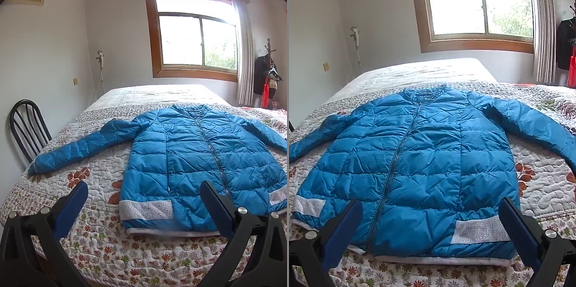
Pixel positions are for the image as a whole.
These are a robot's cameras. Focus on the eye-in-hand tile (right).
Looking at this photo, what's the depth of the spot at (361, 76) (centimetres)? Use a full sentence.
From the lens, the spot at (361, 76) is about 125.2 centimetres away.
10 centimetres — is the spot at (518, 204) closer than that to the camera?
Nope.
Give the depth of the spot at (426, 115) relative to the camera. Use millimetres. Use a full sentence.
The range from the camera to the spot at (426, 115) is 473 millimetres.
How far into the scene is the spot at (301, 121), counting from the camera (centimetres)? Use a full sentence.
Measured from the camera, the spot at (301, 121) is 116.7 centimetres away.
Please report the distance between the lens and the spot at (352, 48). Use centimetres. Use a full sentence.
The range from the camera to the spot at (352, 48) is 172.1 centimetres.
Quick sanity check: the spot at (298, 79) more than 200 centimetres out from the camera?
Nope.
